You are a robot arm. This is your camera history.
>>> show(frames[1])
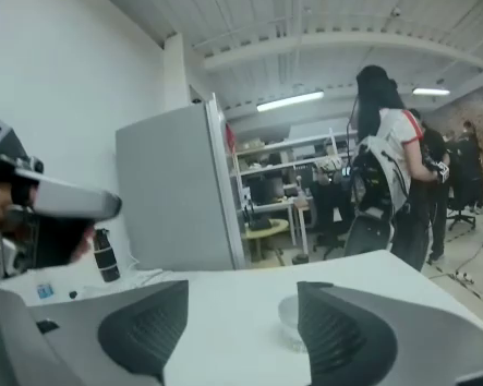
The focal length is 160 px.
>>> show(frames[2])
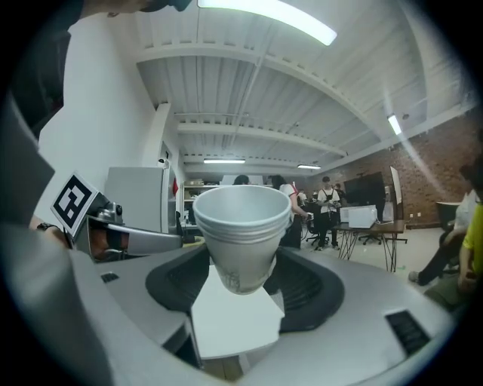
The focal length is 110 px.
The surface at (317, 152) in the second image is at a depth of 3602 millimetres.
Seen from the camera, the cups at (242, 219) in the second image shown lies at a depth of 113 millimetres.
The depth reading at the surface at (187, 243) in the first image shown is 704 millimetres.
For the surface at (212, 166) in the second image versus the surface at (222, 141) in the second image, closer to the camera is the surface at (222, 141) in the second image.
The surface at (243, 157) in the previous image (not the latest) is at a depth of 3511 millimetres.
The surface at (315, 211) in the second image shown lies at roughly 2656 millimetres from the camera.
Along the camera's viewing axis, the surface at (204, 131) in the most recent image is 2177 millimetres out.
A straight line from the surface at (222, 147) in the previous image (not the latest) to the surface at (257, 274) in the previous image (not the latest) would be 511 millimetres long.
